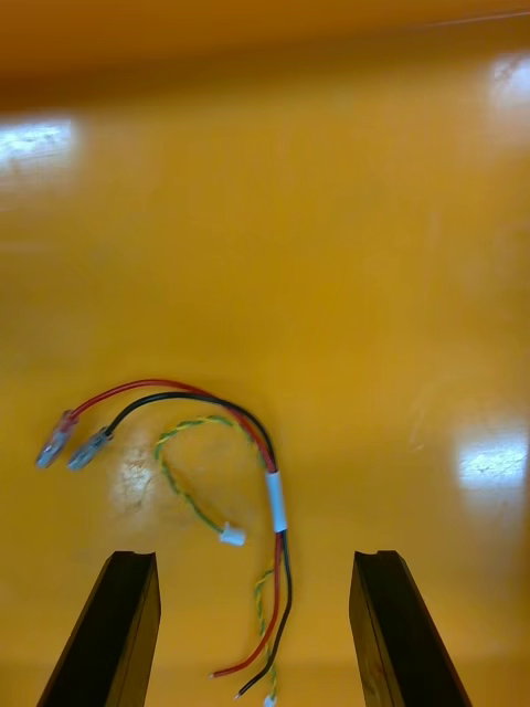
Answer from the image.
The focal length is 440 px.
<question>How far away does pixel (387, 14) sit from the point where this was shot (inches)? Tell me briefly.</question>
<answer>In camera coordinates, pixel (387, 14) has a depth of 3.7 in.</answer>
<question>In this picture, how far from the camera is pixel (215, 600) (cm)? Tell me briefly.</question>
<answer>Seen from the camera, pixel (215, 600) lies at a depth of 17.4 cm.</answer>
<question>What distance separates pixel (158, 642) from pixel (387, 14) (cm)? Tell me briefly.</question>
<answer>The vector from pixel (158, 642) to pixel (387, 14) has a length of 23.0 cm.</answer>
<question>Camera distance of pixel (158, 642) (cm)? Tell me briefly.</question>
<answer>The distance from the camera to pixel (158, 642) is 18.6 cm.</answer>
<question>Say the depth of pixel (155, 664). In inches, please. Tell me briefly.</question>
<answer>From where the picture was taken, pixel (155, 664) is about 7.6 in away.</answer>
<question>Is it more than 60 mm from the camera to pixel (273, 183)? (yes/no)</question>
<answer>Yes</answer>
